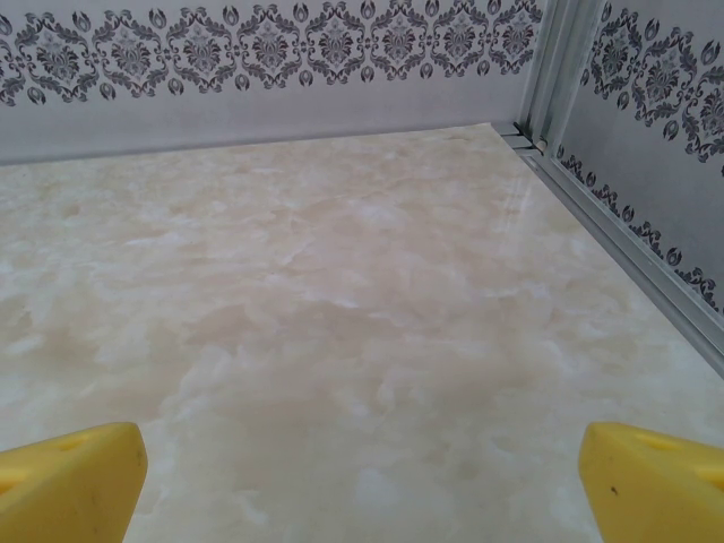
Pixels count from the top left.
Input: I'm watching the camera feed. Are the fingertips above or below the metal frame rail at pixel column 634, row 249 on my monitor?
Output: Below
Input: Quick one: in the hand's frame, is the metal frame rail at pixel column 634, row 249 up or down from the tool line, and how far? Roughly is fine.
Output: Down by 7 centimetres
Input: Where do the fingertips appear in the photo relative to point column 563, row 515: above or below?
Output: Above
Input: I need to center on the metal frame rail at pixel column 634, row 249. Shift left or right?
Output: Right
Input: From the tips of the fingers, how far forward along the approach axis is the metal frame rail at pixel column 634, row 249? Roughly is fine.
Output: About 29 centimetres
